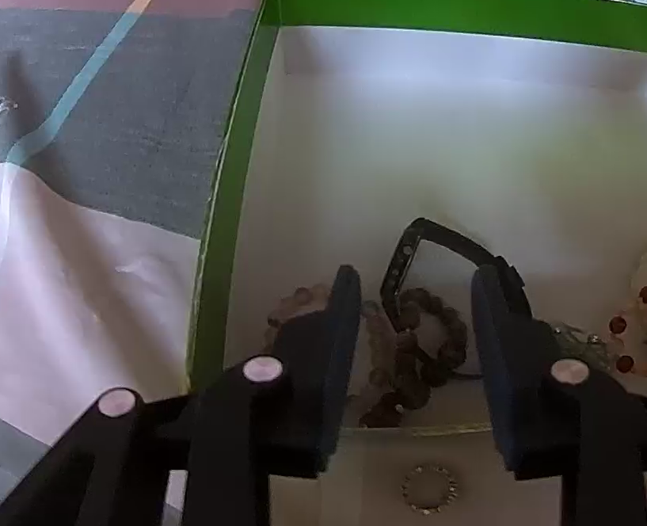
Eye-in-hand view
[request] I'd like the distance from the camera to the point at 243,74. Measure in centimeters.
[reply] approximately 18.1 cm
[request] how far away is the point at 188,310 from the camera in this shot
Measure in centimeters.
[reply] approximately 21.9 cm
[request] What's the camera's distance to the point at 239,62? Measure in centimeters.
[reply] approximately 28.1 cm
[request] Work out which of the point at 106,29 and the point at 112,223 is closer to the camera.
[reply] the point at 112,223
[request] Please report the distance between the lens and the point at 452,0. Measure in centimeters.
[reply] approximately 21.5 cm
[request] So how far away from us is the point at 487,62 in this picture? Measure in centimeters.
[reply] approximately 24.9 cm
